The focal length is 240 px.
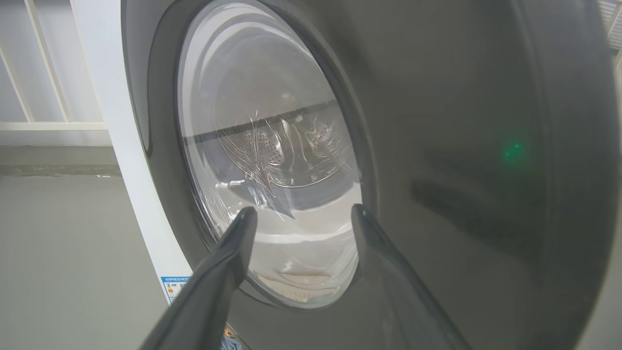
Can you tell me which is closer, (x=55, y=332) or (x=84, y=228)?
(x=55, y=332)

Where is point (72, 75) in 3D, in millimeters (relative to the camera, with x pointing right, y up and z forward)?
(-968, 389, 933)

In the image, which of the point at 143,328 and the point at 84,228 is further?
the point at 84,228

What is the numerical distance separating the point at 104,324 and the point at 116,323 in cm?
2.6

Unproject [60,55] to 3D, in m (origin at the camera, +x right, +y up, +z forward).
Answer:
(-0.979, 0.455, 0.890)

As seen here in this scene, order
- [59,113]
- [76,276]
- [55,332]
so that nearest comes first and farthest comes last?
[55,332]
[76,276]
[59,113]

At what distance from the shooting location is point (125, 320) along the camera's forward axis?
0.539m

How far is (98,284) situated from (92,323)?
121mm

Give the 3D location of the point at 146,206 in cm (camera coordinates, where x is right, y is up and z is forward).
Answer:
(-29.1, -6.6, 42.8)

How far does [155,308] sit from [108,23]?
24.04 inches

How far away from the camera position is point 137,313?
55.7cm

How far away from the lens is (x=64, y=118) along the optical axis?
3.299 ft

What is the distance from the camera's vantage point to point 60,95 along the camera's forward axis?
0.961m

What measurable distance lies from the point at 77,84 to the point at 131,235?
709 millimetres

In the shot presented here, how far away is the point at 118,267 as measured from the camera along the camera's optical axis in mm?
665

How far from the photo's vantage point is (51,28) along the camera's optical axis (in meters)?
0.842

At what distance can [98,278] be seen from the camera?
24.78 inches

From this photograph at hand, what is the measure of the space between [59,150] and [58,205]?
1.266ft

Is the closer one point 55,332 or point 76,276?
point 55,332

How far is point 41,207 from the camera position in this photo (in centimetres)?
84.6

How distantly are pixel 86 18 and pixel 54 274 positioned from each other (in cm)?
71.5

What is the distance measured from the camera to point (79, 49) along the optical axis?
2.923ft

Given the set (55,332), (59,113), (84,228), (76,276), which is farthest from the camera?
(59,113)
